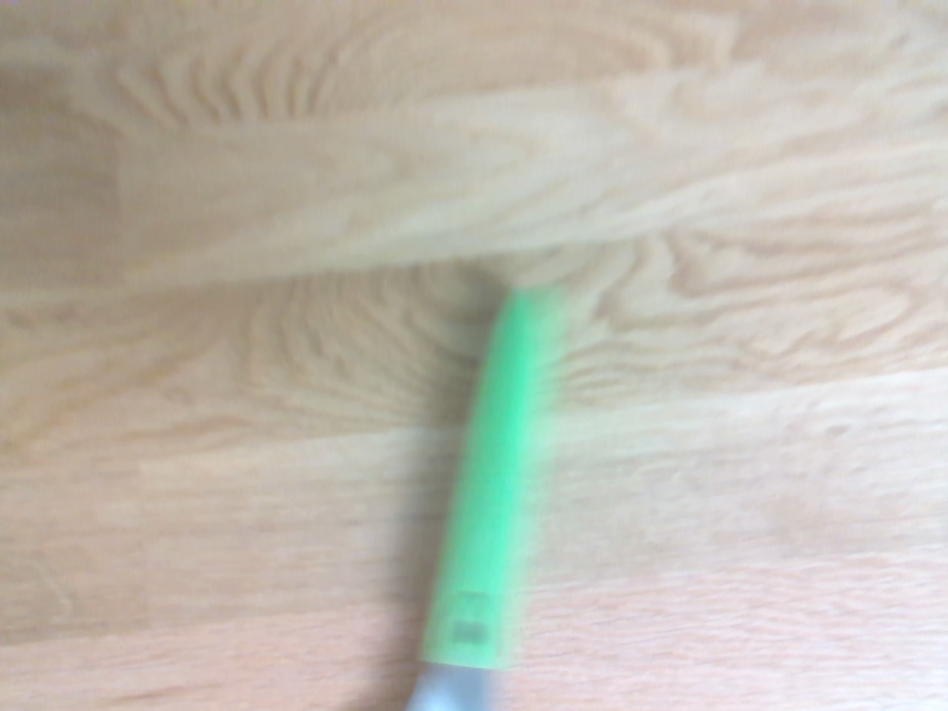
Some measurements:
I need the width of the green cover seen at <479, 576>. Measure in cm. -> about 2.1cm
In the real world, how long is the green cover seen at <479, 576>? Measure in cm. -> about 10.9cm
